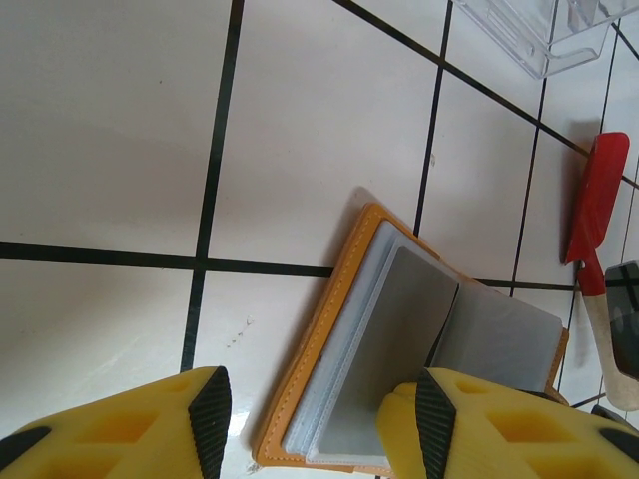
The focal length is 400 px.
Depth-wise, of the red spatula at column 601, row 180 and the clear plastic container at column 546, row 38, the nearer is the clear plastic container.
